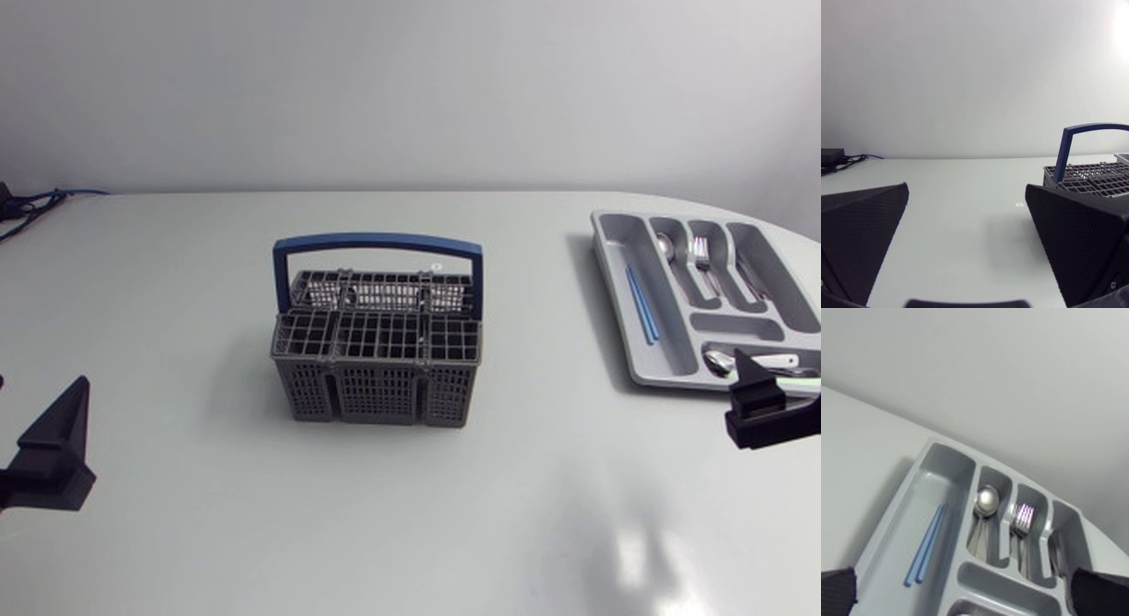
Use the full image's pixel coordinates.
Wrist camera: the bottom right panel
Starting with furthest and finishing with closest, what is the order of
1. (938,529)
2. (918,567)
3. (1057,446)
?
(1057,446) > (938,529) > (918,567)

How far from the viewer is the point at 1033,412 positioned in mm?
754

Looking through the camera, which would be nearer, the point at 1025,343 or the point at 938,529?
the point at 938,529

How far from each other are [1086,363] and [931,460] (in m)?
0.403

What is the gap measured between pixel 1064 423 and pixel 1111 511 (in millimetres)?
289

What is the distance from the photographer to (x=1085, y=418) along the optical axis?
76.1cm

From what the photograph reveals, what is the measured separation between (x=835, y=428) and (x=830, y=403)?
104 millimetres

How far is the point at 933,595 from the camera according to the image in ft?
1.075

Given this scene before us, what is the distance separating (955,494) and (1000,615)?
0.832 feet

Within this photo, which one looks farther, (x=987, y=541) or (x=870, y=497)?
(x=987, y=541)

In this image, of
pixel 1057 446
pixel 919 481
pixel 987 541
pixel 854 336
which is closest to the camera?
pixel 987 541

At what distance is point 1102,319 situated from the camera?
66.3 centimetres

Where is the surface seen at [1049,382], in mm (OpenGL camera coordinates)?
(160, 172, -724)

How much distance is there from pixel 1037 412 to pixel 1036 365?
0.107 meters

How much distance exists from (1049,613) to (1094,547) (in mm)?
299

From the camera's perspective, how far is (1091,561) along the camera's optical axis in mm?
456

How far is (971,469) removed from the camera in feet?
1.793

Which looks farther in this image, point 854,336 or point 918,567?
point 854,336

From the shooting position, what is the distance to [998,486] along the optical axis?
566mm

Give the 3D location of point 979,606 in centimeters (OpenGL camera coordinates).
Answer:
(0.5, -13.6, -31.0)

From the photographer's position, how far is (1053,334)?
0.679m

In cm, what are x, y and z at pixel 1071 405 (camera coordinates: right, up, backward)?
(21.4, 12.8, -74.8)

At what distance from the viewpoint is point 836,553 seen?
333mm
